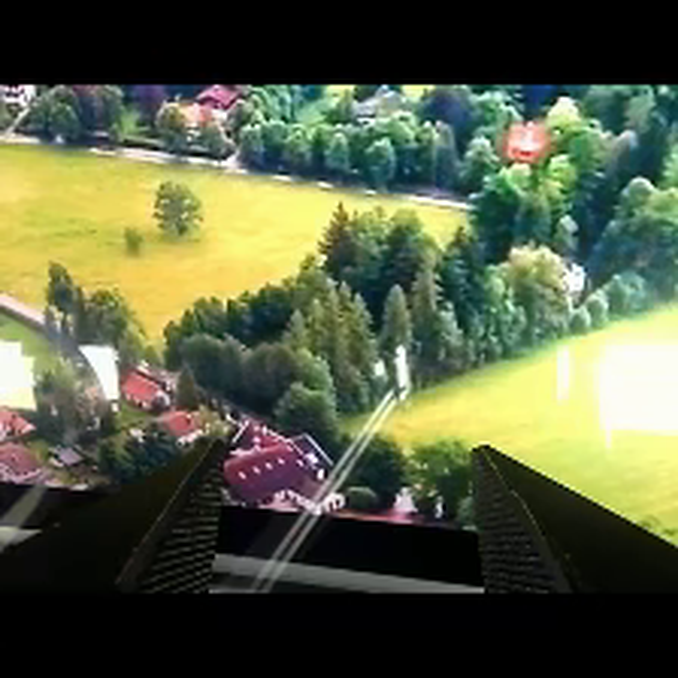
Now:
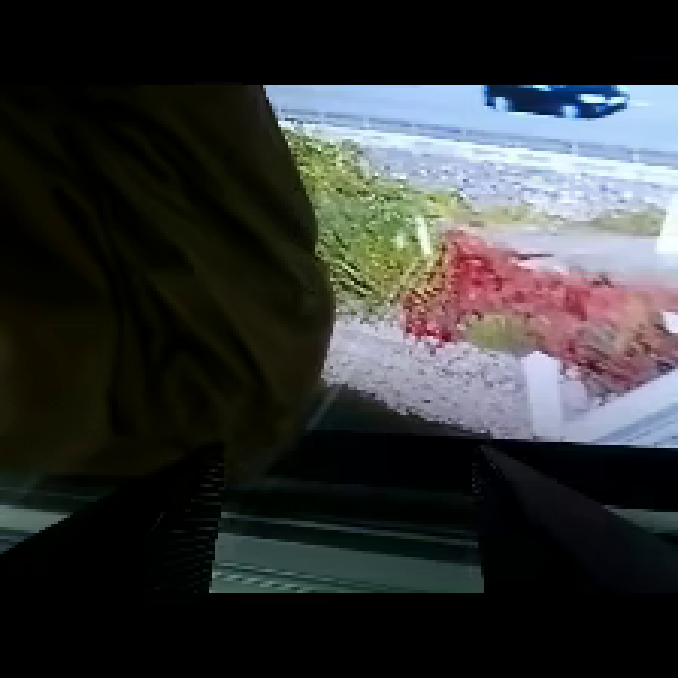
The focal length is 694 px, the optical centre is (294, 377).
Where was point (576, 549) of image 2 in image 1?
on the gripper
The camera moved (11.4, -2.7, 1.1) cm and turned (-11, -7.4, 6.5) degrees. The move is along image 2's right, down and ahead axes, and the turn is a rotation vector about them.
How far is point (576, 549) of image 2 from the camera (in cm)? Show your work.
In image 1: it moves with the camera, so can't triangulate
Depth by eye: about 13.1 cm
